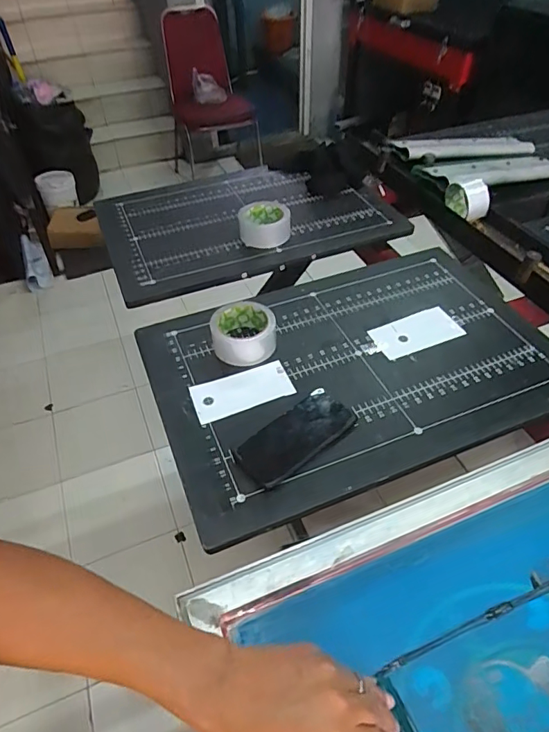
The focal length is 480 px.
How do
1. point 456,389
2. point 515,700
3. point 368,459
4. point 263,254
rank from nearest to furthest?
point 515,700 → point 368,459 → point 456,389 → point 263,254

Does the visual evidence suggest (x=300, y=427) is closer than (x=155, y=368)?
Yes

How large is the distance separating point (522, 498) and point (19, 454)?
1.840 m

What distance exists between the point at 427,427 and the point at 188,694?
0.440 m

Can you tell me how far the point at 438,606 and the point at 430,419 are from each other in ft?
0.801

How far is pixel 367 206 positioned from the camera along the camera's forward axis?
1092 mm

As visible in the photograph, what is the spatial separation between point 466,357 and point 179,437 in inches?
17.75

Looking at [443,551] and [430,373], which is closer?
[443,551]

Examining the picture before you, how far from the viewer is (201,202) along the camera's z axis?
1.126m

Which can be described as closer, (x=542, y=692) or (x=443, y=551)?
(x=542, y=692)

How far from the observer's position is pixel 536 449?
23.02 inches

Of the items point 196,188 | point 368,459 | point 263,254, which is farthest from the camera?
point 196,188

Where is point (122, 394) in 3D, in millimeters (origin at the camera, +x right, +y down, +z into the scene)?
(-609, 112, 1925)

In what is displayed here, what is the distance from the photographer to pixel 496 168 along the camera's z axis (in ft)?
3.620

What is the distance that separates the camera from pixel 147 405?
1.908 metres

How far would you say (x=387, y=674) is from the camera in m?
0.444

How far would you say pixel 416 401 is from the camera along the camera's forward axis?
2.215 feet

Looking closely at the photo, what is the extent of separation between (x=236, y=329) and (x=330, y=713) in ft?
1.847

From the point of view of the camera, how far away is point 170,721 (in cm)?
110.6

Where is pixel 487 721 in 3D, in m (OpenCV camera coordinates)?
(0.187, 0.312, 0.422)

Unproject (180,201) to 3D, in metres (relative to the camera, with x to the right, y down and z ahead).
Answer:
(-0.216, -0.379, 1.108)

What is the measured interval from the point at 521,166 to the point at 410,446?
856 millimetres

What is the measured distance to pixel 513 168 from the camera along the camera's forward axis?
1.116 meters
